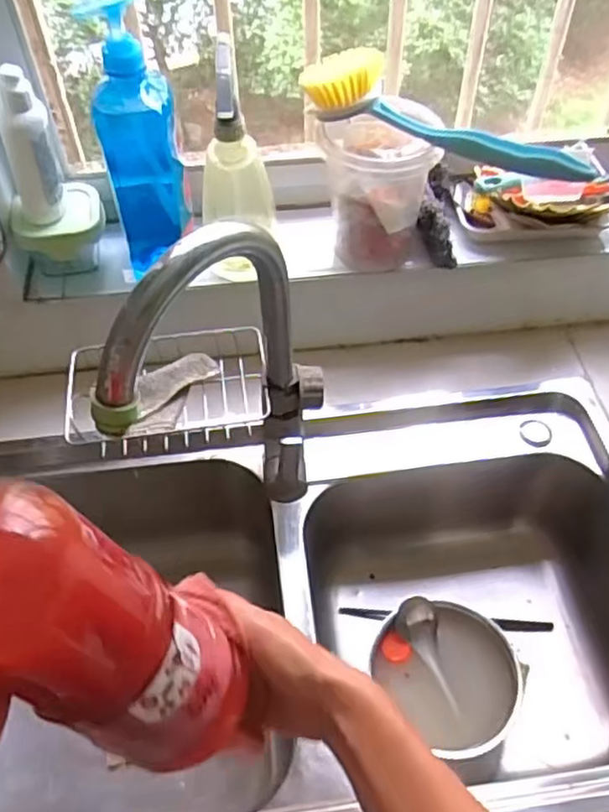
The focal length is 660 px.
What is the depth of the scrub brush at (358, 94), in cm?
61.1
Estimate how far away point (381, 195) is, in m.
0.649
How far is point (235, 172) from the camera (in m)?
0.645
